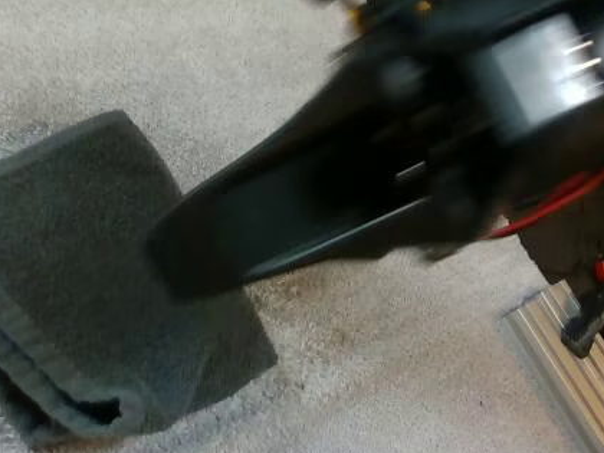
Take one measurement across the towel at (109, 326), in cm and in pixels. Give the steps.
Real span ≈ 14.4 cm
Endpoints: (12, 156), (166, 427)
Span in pixels = √((166 - 12)² + (427 - 156)²) = 312 px
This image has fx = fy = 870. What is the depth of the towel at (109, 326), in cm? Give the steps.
Depth = focal length × real span / span in pixels = 870 × 14.4 / 312 = 40.2 cm
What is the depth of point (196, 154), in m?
0.49
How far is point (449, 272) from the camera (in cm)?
58.8
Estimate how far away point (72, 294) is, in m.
0.39
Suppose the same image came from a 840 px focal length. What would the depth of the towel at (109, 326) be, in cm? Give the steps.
Depth = focal length × real span / span in pixels = 840 × 14.4 / 312 = 38.8 cm
